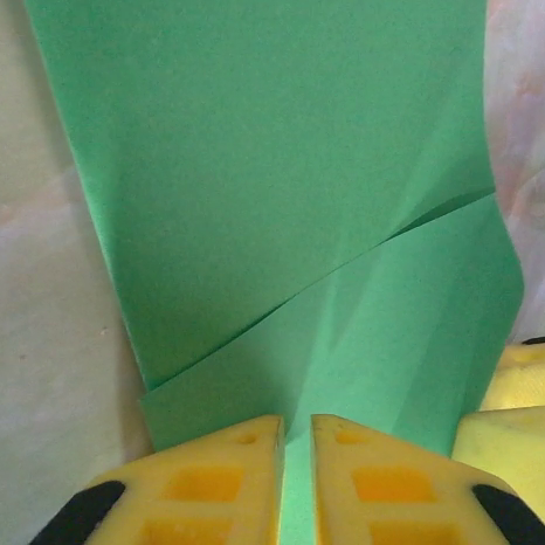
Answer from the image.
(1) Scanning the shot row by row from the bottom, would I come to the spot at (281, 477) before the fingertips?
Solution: Yes.
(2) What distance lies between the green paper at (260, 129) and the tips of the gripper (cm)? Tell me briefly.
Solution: 5.6 centimeters in a straight line.
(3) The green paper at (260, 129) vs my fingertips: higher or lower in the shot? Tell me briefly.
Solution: The green paper at (260, 129) is higher in the shot.
